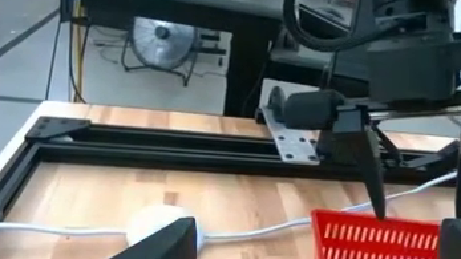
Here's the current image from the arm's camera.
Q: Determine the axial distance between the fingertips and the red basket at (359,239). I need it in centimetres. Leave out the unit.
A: 25.9
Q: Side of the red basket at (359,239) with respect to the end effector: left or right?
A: right
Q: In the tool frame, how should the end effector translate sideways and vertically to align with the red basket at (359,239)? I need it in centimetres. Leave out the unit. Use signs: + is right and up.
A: [6.2, -15.1]
